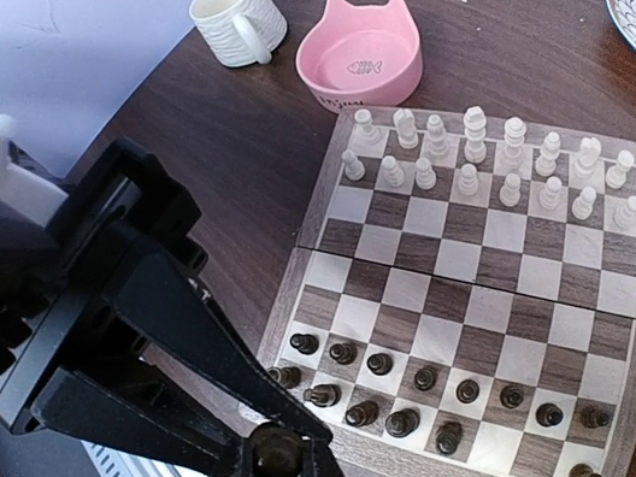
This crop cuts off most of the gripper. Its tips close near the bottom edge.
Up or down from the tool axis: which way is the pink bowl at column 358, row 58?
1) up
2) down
1)
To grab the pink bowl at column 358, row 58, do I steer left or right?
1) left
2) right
2)
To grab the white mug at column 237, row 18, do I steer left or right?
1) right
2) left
2)
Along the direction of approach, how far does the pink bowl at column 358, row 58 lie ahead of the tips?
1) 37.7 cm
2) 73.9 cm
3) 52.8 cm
1)
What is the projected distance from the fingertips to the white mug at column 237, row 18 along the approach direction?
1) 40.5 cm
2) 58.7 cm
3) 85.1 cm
1)
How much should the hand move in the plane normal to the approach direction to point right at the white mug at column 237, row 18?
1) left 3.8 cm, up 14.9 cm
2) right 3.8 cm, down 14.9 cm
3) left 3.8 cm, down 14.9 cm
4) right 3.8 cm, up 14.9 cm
1)
